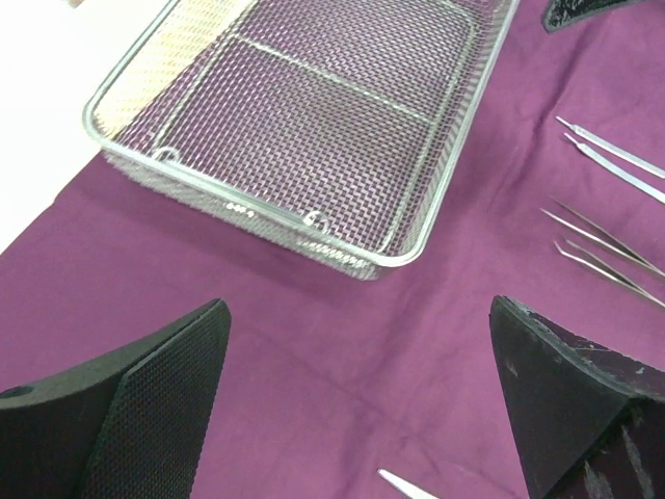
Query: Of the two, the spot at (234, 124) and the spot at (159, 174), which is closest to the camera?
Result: The spot at (159, 174).
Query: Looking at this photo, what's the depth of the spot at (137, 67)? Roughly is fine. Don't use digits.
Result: Thirty-four centimetres.
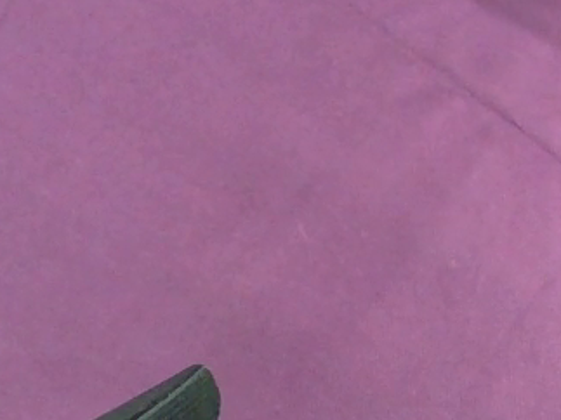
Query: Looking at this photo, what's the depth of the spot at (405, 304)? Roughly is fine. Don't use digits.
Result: Twenty-seven centimetres.
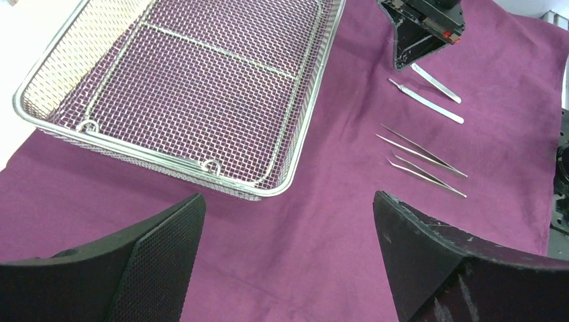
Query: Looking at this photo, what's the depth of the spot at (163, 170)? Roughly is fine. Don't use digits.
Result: Thirty centimetres.
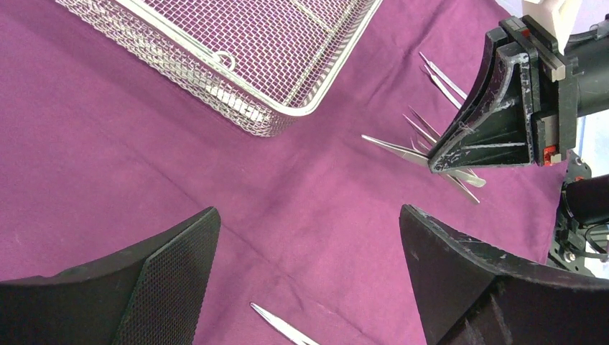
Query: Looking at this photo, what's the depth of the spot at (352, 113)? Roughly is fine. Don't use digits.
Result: Thirty-three centimetres.
